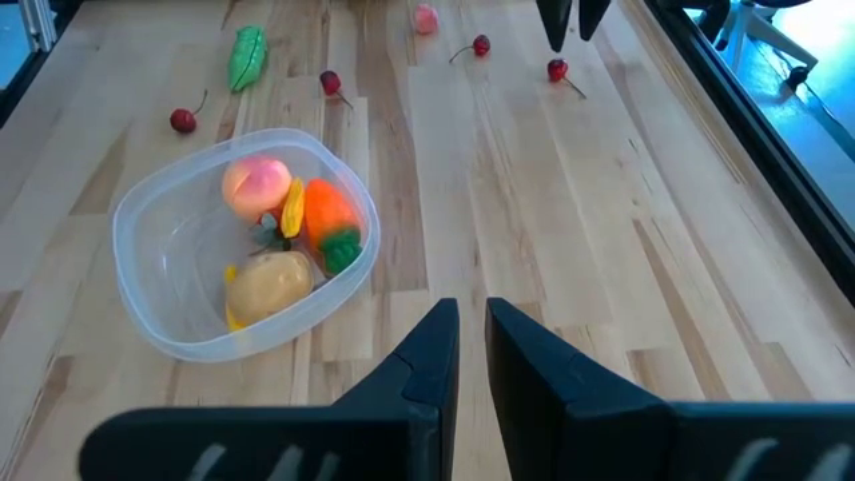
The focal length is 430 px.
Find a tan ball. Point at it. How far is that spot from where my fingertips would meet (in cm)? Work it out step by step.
Where the fingertips would meet: at (474, 316), depth ≈ 10.9 cm
Tan ball: at (271, 283), depth ≈ 28.4 cm
Ahead = object depth − fingertip depth = 28.4 − 10.9 = 17.5 cm
Right of the fingertips ≈ -11.6 cm
Down from the fingertips ≈ 0.8 cm
Straight-line distance = √(ahead² + right² + down²) = √(17.5² + (-11.6)² + 0.8²) = 21.0 cm
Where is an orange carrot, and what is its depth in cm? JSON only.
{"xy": [325, 213], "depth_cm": 32.4}
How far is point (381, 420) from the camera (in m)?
0.035
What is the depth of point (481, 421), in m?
0.278
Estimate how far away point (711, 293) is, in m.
0.332
